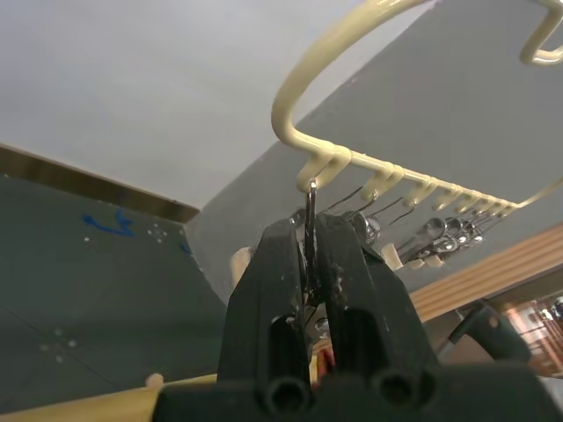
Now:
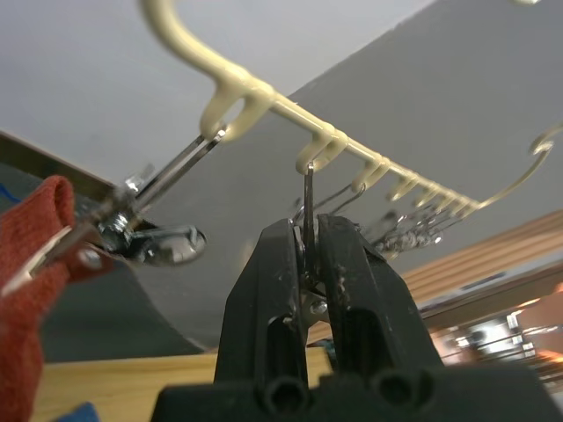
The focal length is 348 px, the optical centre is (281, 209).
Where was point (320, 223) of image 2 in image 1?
on the gripper
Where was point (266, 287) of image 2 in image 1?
on the gripper
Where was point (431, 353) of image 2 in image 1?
on the gripper
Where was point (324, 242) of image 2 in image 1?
on the gripper
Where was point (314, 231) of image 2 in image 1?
on the gripper
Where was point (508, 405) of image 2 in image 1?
on the gripper
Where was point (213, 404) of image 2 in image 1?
on the gripper
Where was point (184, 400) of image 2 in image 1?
on the gripper
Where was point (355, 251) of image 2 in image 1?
on the gripper
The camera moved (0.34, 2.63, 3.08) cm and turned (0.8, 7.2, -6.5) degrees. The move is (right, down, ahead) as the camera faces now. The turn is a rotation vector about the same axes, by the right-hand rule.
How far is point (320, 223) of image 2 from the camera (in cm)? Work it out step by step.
Match in image 1: it moves with the camera, so can't triangulate
Estimated depth ≈ 9.5 cm
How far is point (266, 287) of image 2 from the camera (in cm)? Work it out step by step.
Match in image 1: it moves with the camera, so can't triangulate
Estimated depth ≈ 6.9 cm
